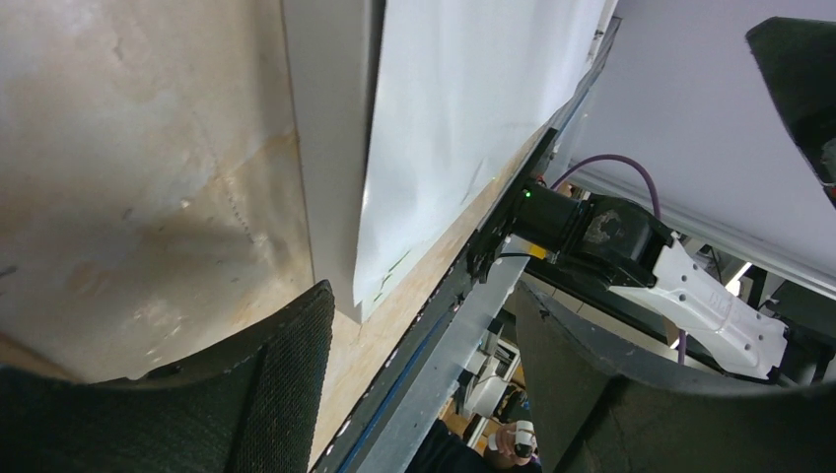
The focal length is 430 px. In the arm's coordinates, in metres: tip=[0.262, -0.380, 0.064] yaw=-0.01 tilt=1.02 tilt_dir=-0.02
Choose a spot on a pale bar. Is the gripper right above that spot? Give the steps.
Pale bar: pixel (330, 148)
Spot straight below the gripper: (370, 263)
Gap right in the picture: about 0.001 m
Gap up in the picture: about 0.048 m
Picture right, in the arm's axes = (cos(yaw), sin(yaw)) = (cos(-0.01), sin(-0.01)) = (1.000, -0.010)
Picture up, in the arm's axes = (-sin(yaw), cos(yaw)) = (0.010, 1.000)
Move = gap right * picture right + gap up * picture up = 0.001 * (1.000, -0.010) + 0.048 * (0.010, 1.000) = (0.001, 0.048) m
New position = tip + move = (0.262, -0.380) + (0.001, 0.048) = (0.263, -0.332) m
Distance to move = sqrt(0.001^2 + 0.048^2) = 0.048 m
Lined up (within 0.02 m)? 0.048 >= 0.02, so no
